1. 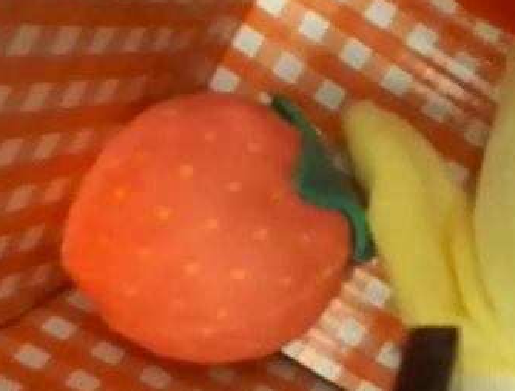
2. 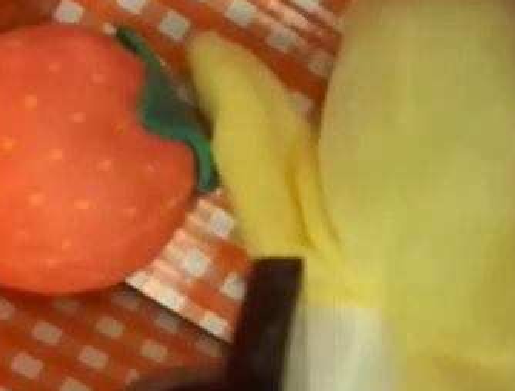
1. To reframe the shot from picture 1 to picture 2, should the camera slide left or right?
right
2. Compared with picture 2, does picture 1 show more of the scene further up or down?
up
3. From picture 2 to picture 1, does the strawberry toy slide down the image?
yes
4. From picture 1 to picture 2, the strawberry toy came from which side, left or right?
right
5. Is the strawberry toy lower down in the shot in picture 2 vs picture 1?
no
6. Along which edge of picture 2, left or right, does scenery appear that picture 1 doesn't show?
right
